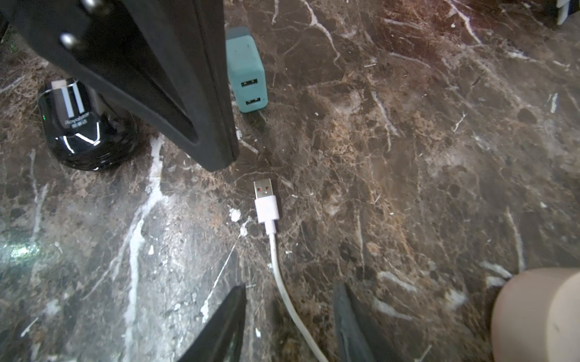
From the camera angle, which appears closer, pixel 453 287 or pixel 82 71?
pixel 82 71

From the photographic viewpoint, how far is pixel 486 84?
192 mm

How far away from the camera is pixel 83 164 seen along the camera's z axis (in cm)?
14.3

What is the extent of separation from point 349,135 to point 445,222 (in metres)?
0.09

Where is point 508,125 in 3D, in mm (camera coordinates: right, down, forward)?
(189, -44, 174)

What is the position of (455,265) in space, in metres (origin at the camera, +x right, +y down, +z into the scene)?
(0.108, 0.052, 0.132)

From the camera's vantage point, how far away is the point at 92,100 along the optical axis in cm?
14.2

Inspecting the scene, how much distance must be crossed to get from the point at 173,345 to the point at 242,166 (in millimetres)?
111

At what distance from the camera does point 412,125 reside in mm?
174

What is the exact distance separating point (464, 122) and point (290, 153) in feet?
0.50

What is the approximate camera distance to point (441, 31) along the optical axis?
0.22 metres

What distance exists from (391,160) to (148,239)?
0.19 metres

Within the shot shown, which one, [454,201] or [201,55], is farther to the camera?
[454,201]

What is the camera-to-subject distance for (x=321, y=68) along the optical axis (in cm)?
20.0

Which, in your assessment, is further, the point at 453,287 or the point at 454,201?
the point at 454,201

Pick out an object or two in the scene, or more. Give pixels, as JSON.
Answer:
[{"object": "cable", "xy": [273, 250]}]

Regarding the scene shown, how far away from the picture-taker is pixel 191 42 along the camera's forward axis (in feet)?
0.22

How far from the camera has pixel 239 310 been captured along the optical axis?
84 millimetres
